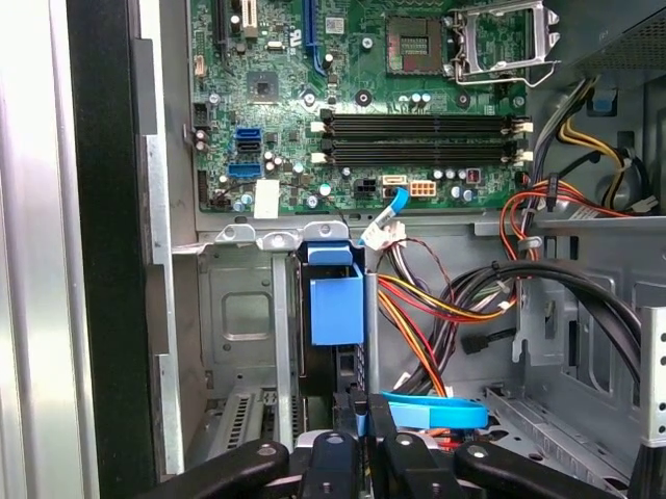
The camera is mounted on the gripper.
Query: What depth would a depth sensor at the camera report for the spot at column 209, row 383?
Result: 306 millimetres
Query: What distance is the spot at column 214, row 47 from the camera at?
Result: 279 millimetres
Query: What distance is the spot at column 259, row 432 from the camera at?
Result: 241 millimetres
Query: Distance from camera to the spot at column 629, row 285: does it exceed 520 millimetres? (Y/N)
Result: N
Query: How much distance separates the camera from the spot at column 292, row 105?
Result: 289 millimetres
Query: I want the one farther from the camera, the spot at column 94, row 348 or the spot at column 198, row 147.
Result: the spot at column 198, row 147
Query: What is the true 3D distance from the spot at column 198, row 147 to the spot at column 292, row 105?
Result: 72 millimetres
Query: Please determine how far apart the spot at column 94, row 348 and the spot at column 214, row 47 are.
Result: 225 millimetres
